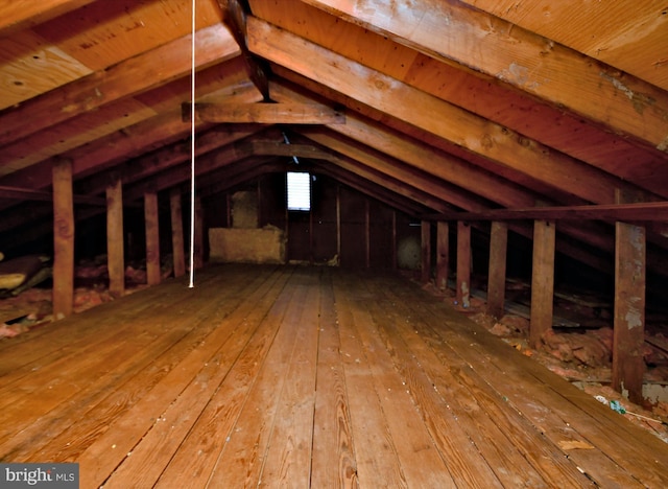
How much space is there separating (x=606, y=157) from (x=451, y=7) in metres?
1.26

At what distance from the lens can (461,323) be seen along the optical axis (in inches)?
110

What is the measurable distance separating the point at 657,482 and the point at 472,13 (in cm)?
190

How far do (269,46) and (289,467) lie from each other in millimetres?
2467

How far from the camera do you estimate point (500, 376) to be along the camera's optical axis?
1800 mm

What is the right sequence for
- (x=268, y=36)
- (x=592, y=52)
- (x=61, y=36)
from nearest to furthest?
(x=592, y=52) < (x=61, y=36) < (x=268, y=36)

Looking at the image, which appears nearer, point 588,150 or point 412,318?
point 588,150

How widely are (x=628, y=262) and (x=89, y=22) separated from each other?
365cm

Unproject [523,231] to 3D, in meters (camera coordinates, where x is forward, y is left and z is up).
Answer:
(3.45, -2.08, 0.14)

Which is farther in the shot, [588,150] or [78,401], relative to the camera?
[588,150]

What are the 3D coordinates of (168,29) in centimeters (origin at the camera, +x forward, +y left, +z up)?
(205, 108, 140)

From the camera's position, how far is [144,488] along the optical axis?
0.99 meters

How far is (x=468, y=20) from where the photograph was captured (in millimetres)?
1388

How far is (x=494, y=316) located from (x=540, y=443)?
2.59 metres

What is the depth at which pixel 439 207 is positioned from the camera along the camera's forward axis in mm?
4410

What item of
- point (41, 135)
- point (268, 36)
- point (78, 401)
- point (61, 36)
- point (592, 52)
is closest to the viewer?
point (592, 52)

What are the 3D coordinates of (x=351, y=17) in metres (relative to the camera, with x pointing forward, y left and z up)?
(1.45, -0.08, 1.05)

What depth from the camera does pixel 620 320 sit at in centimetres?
220

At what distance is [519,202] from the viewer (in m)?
2.91

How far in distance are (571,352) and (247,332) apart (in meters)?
2.83

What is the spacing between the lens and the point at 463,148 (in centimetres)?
225

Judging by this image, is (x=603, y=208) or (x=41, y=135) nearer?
(x=603, y=208)

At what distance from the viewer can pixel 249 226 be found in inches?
282
